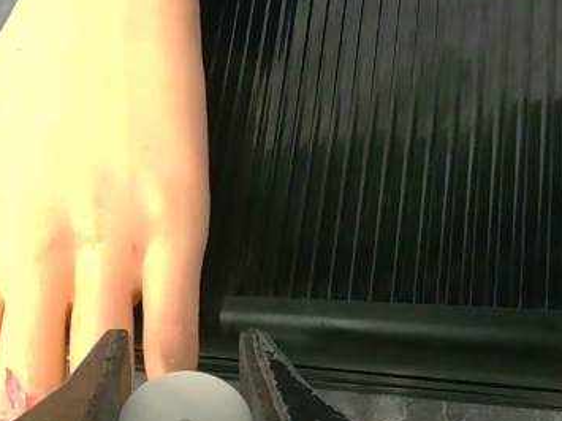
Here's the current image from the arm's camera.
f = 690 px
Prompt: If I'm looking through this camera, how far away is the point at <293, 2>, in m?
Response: 0.205

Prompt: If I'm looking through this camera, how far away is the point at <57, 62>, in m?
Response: 0.172

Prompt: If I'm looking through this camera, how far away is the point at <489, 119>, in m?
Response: 0.169

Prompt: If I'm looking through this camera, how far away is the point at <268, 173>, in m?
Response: 0.186

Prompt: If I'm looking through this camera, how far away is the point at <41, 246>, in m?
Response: 0.160

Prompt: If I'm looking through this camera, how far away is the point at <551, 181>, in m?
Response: 0.157

